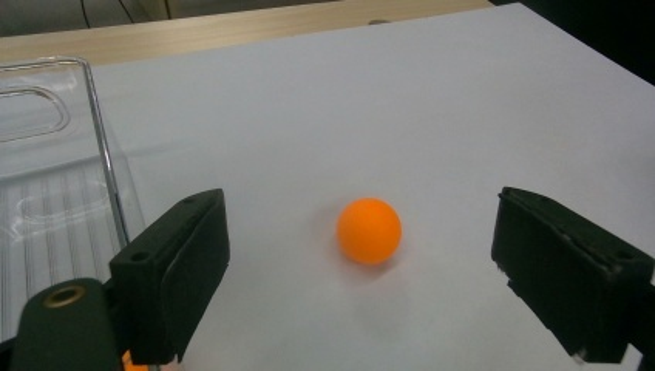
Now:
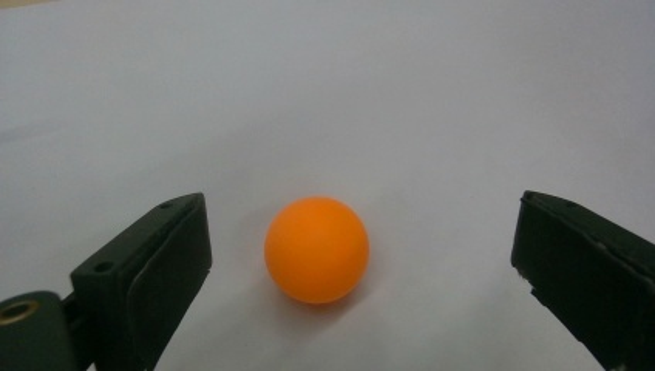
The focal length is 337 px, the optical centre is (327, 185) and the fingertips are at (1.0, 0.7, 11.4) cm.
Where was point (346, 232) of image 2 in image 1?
[386, 221]
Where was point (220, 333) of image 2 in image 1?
[304, 279]
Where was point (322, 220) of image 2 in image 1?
[373, 212]
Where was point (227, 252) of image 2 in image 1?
[305, 233]
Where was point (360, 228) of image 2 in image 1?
[396, 218]
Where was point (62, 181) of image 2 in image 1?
[192, 182]
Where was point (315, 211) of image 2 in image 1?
[368, 206]
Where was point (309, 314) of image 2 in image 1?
[361, 271]
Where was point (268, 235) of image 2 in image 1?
[338, 221]
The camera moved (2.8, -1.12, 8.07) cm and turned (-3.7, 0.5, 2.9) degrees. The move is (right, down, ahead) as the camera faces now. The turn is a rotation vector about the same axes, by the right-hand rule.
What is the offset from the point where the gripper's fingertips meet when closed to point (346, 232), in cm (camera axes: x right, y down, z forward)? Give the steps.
Match in image 1: (386, 221)
Lens distortion: small
Corrected for the turn = (386, 221) rotated by (3.7, -0.5, -2.9) degrees = (384, 196)
Disparity in x = 384 - 346 = 38 px
Pixels from centre = 384 - 327 = 57 px
Depth = (focal length * move right - pixels from centre * move ahead) / disparity = (337 * 2.8 - 57 * 8.07) / 38 = (943.6 - 459.99) / 38 = 483.61 / 38 = 12.7 cm
Right of the camera = (x - centre x) * depth / focal length = (346 - 327) * 12.7 / 337 = 0.7 cm
Down from the camera = (y - centre y) * depth / focal length = (232 - 185) * 12.7 / 337 = 1.8 cm
Offset = (right, down, depth) - fingertips = (0.7, 1.8, 12.7) - (1.0, 0.7, 11.4) = (-0.3, 1.1, 1.3) cm
Would the fingertips close on that exact spot? maybe
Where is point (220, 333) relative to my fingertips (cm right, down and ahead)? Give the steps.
Match in image 1: (304, 279)
Lens distortion: small
Corrected for the turn = (304, 279) rotated by (3.7, -0.5, -2.9) degrees = (306, 257)
Disparity in x = 306 - 220 = 86 px
Pixels from centre = 306 - 327 = -21 px
Depth = (focal length * move right - pixels from centre * move ahead) / disparity = (337 * 2.8 - (-21) * 8.07) / 86 = (943.6 - (-169.47)) / 86 = 1113.07 / 86 = 12.9 cm
Right of the camera = (x - centre x) * depth / focal length = (220 - 327) * 12.9 / 337 = -4.1 cm
Down from the camera = (y - centre y) * depth / focal length = (333 - 185) * 12.9 / 337 = 5.7 cm
Offset = (right, down, depth) - fingertips = (-4.1, 5.7, 12.9) - (1.0, 0.7, 11.4) = (-5.1, 5.0, 1.5) cm
Would the fingertips close on that exact spot? no
